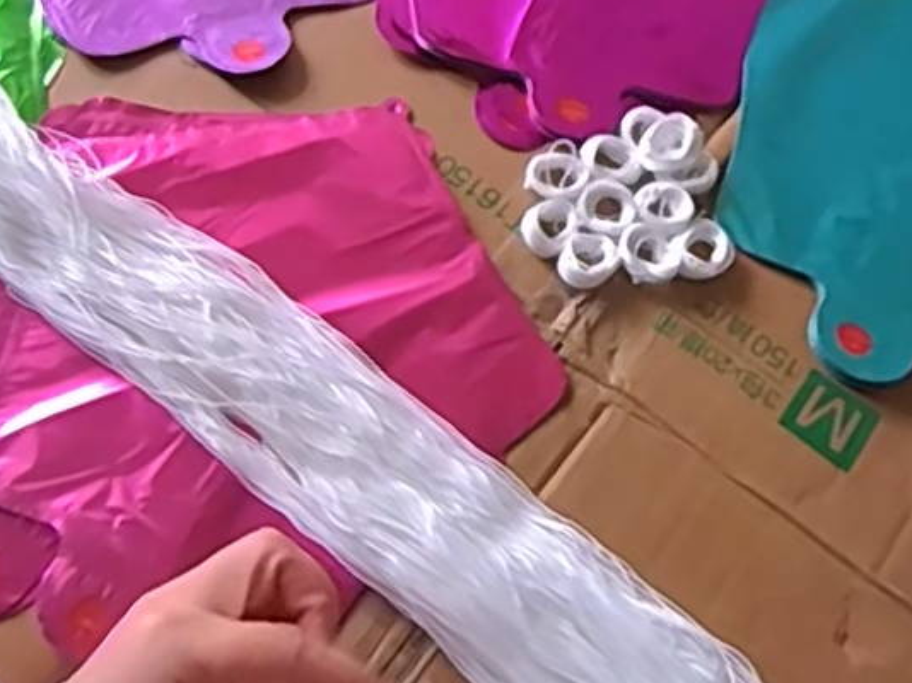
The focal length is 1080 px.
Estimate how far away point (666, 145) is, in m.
0.50
